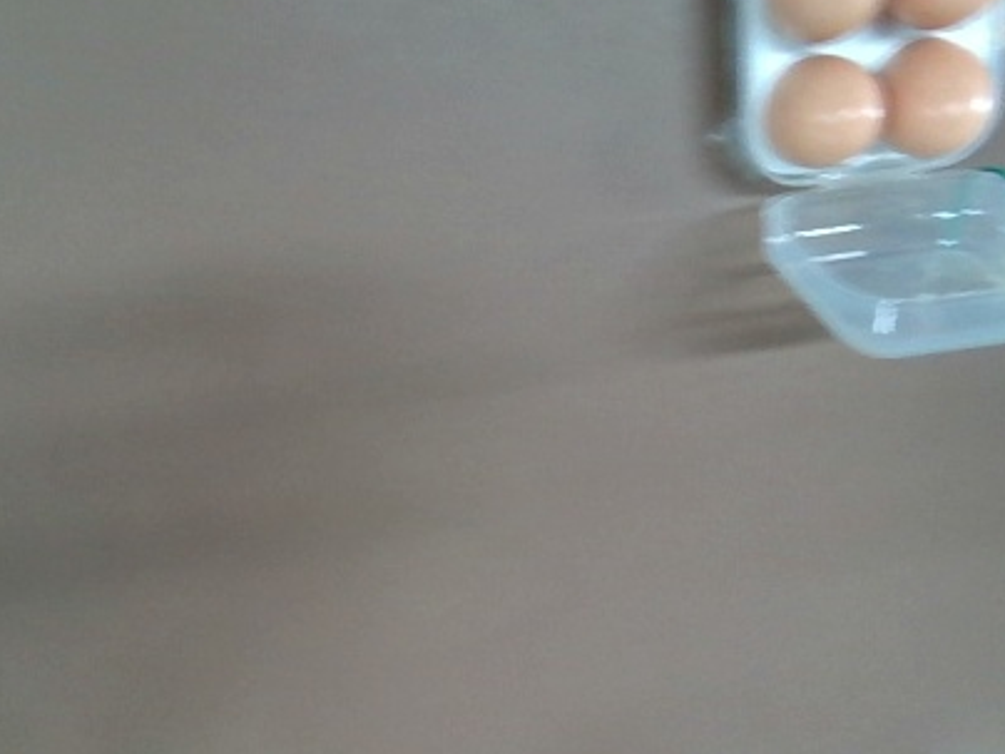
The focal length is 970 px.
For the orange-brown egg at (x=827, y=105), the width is 45 mm.
